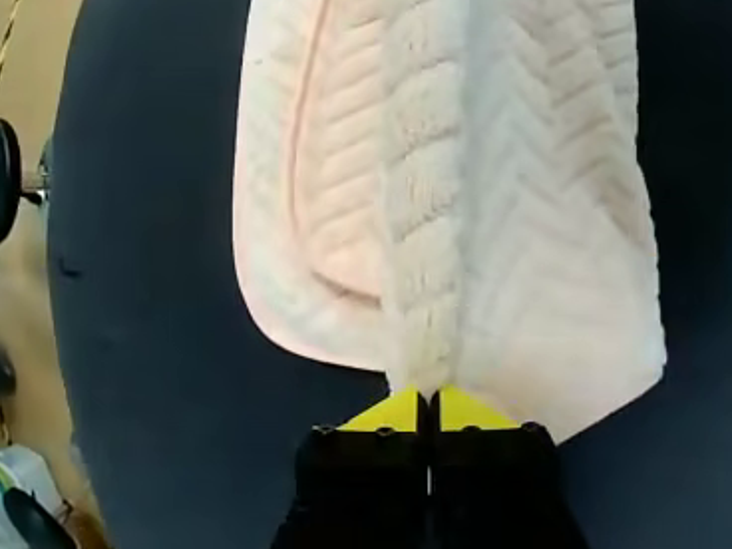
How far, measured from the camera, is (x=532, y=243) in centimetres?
18.0

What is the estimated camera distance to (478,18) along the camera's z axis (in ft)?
0.524

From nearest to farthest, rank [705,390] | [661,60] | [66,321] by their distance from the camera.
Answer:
[661,60] → [705,390] → [66,321]

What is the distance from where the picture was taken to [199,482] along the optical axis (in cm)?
25.5

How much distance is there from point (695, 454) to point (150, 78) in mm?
442

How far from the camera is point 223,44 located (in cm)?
20.3

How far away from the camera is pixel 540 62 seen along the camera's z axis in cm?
16.8

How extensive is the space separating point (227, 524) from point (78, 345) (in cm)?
16.4

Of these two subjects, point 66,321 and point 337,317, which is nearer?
point 337,317

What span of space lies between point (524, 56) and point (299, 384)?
0.679ft

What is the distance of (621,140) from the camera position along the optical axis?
17.2cm

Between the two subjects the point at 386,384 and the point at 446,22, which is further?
the point at 386,384

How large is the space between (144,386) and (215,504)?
0.097m

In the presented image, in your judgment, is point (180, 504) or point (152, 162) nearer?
point (152, 162)

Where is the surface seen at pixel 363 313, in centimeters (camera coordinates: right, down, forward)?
(-0.2, 2.0, 21.3)

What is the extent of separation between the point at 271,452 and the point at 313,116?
0.644 ft

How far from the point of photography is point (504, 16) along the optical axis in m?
0.163

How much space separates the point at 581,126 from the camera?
0.173 m

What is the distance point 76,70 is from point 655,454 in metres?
0.473

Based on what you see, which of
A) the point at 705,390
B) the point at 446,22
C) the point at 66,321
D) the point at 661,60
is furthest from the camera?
the point at 66,321

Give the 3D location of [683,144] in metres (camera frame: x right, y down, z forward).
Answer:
(0.179, -0.071, 0.181)

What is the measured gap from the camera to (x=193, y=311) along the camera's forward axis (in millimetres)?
231

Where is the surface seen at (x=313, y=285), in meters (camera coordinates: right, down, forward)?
(-0.027, 0.006, 0.214)
